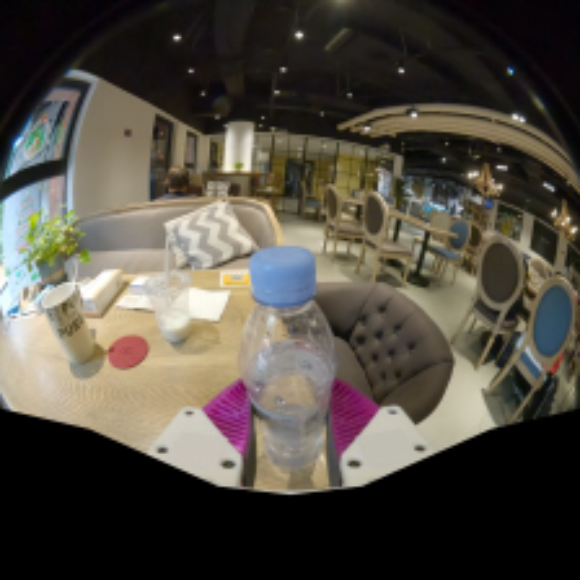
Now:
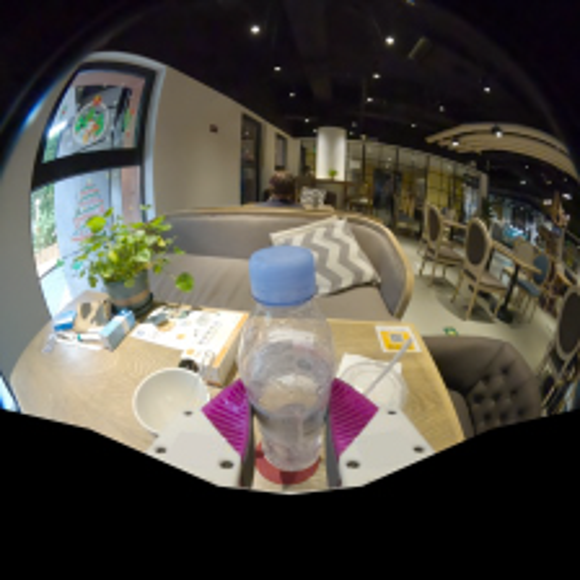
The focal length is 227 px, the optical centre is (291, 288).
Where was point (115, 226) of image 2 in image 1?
[44, 222]
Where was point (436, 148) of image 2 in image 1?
[348, 135]
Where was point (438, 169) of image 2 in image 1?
[349, 154]
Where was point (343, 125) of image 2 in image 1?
[251, 119]
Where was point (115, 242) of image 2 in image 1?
[44, 232]
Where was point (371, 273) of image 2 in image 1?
[250, 245]
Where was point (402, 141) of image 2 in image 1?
[312, 130]
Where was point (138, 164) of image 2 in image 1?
[63, 174]
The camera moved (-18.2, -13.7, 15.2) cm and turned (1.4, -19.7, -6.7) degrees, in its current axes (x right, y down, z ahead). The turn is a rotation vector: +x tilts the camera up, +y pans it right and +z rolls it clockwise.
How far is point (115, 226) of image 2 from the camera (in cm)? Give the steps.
In image 1: (44, 222)
Lens distortion: too large to triangulate
Depth by eye ≈ 45.1 cm
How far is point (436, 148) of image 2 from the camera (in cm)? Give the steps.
In image 1: (348, 135)
Lens distortion: too large to triangulate
Depth by eye ≈ 409.9 cm
